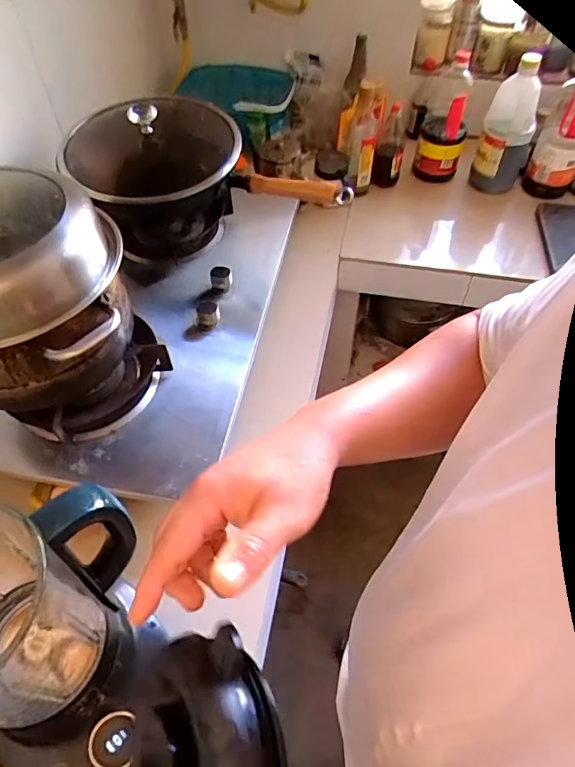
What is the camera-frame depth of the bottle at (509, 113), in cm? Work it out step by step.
Opposite edges: (530, 52), (490, 194)
True size across the view ≈ 38.9 cm
Size in the image = sqrt((530 - 490)^2 + (194 - 52)^2) = 148 px
Focal length ≈ 490 px
Distance = focal length * true size / size in the image = 490 * 38.9 / 148 = 128.8 cm
